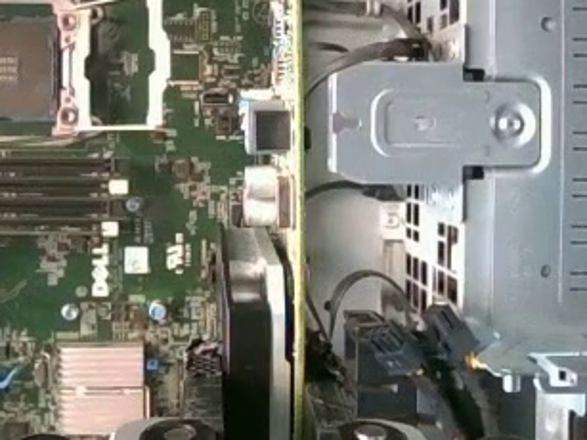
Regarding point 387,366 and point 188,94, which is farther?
point 188,94

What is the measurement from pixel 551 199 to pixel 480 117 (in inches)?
1.74

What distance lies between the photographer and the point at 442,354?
1.007 ft

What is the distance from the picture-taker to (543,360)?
27.7cm

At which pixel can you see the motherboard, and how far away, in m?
(0, 180), 0.359 m

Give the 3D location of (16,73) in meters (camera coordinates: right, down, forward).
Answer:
(-0.137, -0.072, 0.356)

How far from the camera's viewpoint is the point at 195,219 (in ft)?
1.235

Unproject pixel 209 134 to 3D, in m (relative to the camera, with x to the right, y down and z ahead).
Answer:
(-0.042, -0.043, 0.373)

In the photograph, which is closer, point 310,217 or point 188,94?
point 188,94

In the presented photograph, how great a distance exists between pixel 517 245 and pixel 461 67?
0.075 meters

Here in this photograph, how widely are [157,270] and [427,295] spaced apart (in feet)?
0.430

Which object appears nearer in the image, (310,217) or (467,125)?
(467,125)

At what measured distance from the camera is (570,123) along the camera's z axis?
311 millimetres

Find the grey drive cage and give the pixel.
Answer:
[517,123]

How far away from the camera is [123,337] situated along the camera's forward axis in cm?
37.8

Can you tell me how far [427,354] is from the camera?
0.308m

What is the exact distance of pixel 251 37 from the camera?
37.1 centimetres

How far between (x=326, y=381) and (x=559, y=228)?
0.653 feet

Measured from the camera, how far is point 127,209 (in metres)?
0.370

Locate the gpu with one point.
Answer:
[280, 257]
